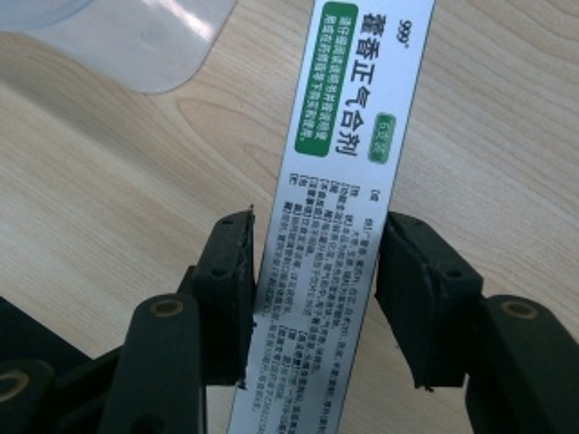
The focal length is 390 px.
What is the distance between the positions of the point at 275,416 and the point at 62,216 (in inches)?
6.13

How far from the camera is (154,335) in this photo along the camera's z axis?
62 mm

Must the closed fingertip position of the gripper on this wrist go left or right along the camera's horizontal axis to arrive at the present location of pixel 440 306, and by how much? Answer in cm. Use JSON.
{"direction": "right", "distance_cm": 2.1}

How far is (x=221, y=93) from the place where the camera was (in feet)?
0.611

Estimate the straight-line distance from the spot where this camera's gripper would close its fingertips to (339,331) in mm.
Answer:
29

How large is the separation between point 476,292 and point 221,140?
14.2cm

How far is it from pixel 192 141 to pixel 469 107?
5.13 inches

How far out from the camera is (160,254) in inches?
7.57

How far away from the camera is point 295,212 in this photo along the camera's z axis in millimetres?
92

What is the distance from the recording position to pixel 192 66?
18.6 centimetres

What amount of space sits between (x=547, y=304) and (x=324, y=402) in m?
0.145

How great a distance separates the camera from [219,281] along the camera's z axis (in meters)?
0.073

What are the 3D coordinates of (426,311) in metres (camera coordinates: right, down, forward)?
(0.026, 0.018, 0.076)

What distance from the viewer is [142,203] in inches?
7.53

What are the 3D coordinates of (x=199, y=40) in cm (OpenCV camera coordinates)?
(-4.2, -8.4, 18.5)

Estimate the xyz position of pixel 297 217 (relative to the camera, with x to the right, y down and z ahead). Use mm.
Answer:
(2, 0, 92)

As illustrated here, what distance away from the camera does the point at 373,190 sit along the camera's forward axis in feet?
0.296

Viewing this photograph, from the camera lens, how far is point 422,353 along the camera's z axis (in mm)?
78

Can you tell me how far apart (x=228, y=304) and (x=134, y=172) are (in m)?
0.138

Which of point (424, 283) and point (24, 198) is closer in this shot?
point (424, 283)

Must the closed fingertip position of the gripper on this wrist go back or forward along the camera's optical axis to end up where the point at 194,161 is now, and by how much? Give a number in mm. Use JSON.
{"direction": "forward", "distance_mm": 76}

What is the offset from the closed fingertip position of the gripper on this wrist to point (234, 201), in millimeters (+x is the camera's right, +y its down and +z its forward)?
(-34, -14, 77)

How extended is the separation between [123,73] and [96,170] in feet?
0.161

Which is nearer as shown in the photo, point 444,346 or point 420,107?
point 444,346

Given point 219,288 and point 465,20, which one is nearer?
point 219,288
